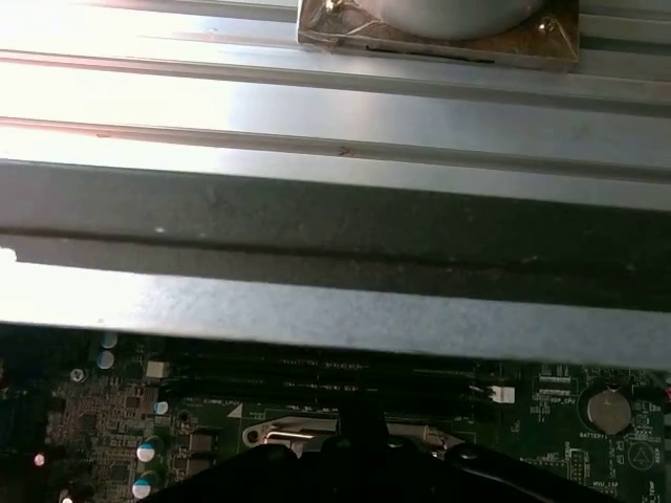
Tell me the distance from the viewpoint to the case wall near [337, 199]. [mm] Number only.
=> 47
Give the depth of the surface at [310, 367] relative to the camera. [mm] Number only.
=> 190
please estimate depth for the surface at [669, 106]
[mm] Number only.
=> 239
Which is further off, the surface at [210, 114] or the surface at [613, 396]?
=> surface at [210, 114]
